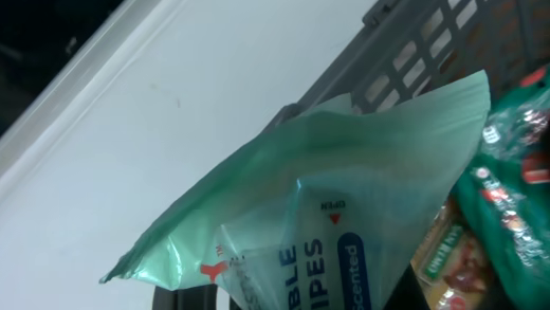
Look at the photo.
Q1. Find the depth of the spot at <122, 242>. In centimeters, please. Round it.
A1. From the lens, the spot at <122, 242> is about 39 cm away.

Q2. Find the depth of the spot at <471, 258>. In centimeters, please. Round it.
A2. From the lens, the spot at <471, 258> is about 31 cm away.

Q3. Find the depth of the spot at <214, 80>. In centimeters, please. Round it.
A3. From the lens, the spot at <214, 80> is about 35 cm away.

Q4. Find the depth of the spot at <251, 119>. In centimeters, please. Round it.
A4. From the lens, the spot at <251, 119> is about 38 cm away.

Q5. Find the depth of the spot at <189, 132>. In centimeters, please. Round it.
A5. From the lens, the spot at <189, 132> is about 36 cm away.

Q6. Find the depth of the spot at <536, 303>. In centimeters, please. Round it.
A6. From the lens, the spot at <536, 303> is about 23 cm away.

